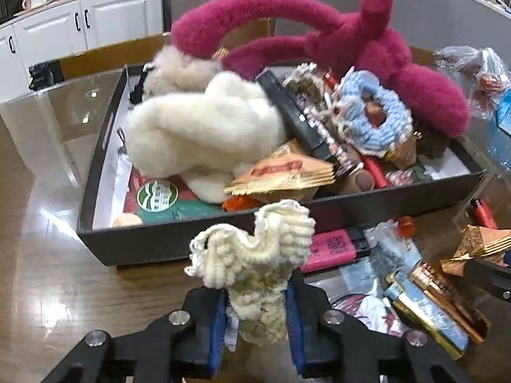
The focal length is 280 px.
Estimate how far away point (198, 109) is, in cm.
14.0
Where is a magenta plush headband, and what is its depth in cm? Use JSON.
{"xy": [353, 40], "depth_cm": 19.7}
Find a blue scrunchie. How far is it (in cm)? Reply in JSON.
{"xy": [376, 120], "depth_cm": 19.2}
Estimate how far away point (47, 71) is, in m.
0.334
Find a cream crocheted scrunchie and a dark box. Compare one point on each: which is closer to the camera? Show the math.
Cream crocheted scrunchie: at (254, 251), depth ≈ 9.0 cm
Dark box: at (162, 242), depth ≈ 14.1 cm
Compare the depths: 9.0 < 14.1
Answer: cream crocheted scrunchie
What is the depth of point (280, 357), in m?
0.132
